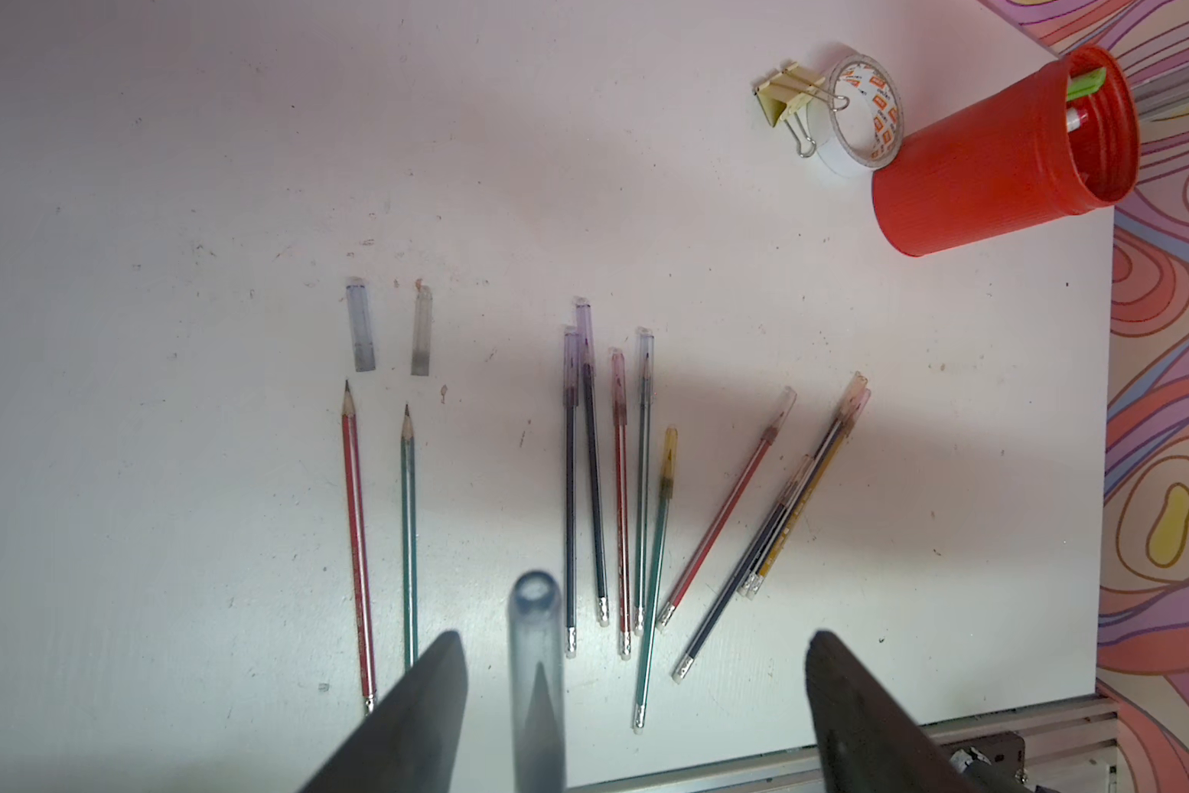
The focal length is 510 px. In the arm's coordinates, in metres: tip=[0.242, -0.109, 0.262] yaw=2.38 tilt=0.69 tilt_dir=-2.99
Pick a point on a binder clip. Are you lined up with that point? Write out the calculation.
Binder clip: pixel (785, 93)
Where the gripper would land if lowered vertically: (456, 482)
Gap right in the image: about 0.245 m
Gap up in the image: about 0.278 m
Image right, in the arm's axes = (cos(yaw), sin(yaw)) = (cos(2.38), sin(2.38)) = (-0.724, 0.690)
Image up, in the arm's axes = (-sin(yaw), cos(yaw)) = (-0.690, -0.724)
Move = gap right * image right + gap up * image up = 0.245 * (-0.724, 0.690) + 0.278 * (-0.690, -0.724) = (-0.369, -0.032) m
New position = tip + move = (0.242, -0.109) + (-0.369, -0.032) = (-0.127, -0.141) m
Distance to move = sqrt((-0.369)^2 + (-0.032)^2) = 0.370 m
Lined up (within 0.02 m)? 0.370 >= 0.02, so no
